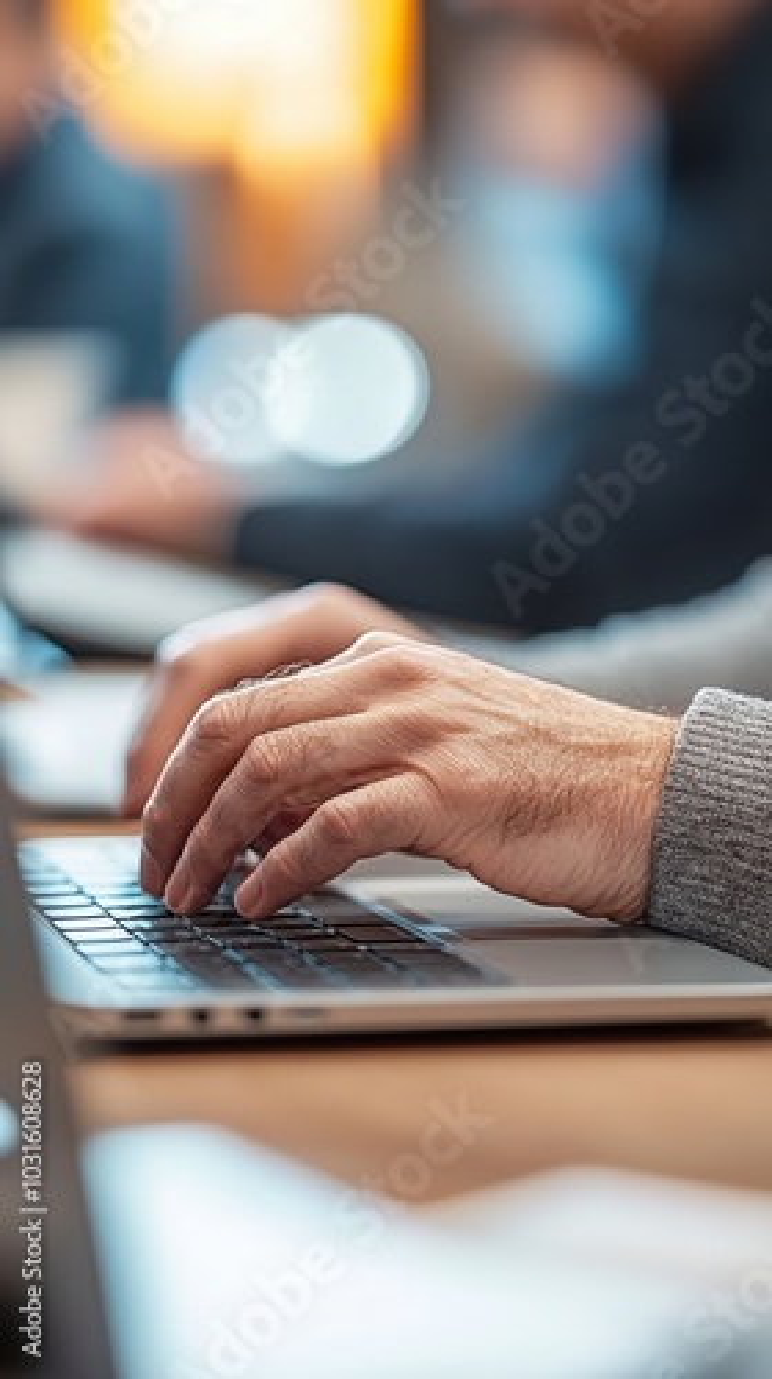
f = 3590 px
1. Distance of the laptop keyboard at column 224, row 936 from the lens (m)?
about 0.973 m
